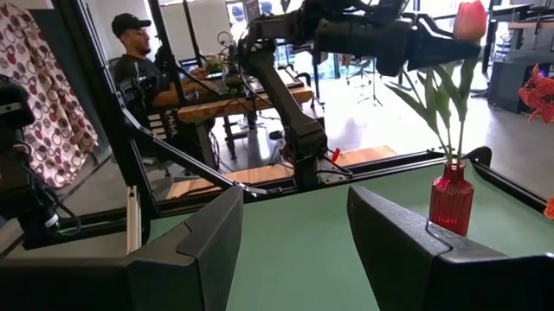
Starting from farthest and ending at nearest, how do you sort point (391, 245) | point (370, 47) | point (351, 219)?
point (370, 47), point (351, 219), point (391, 245)

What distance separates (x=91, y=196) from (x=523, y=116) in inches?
167.13

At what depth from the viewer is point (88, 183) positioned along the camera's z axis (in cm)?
293.7

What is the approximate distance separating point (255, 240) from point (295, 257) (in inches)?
3.52

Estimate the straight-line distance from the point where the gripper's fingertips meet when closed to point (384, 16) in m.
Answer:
0.352

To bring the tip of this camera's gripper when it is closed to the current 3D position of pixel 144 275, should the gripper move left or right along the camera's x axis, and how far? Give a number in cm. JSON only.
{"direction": "left", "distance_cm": 2.9}

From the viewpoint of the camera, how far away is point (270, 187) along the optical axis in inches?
26.98

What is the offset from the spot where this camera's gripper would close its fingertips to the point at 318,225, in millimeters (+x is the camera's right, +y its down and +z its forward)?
(72, 123, 433)

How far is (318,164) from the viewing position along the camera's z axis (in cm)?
65.4

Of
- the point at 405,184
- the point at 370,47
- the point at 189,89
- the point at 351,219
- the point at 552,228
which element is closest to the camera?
the point at 351,219

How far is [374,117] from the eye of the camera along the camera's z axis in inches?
128.22

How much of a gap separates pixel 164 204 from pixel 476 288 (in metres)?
0.689

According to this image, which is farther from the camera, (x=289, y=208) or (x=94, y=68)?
(x=289, y=208)

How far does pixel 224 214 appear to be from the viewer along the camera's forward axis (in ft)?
0.262

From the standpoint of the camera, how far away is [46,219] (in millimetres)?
618

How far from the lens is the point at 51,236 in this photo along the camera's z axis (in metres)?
0.620

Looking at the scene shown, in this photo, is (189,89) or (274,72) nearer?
(274,72)

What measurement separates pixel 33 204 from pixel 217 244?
2.359ft

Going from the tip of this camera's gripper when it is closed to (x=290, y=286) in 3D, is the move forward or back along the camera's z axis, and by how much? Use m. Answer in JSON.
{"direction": "forward", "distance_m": 0.315}

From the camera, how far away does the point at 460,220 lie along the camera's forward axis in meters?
0.446

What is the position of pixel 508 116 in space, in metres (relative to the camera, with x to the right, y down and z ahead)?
(2.322, -0.364, 2.768)

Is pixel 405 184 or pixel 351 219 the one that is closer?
pixel 351 219

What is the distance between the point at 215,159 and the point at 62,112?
2444 mm

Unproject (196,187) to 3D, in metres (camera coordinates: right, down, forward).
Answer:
(-0.203, 0.089, 0.727)

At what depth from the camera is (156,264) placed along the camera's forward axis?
0.043 meters

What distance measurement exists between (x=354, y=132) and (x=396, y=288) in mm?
3019

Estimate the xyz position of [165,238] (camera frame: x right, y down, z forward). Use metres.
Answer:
(-0.026, 0.020, 0.066)
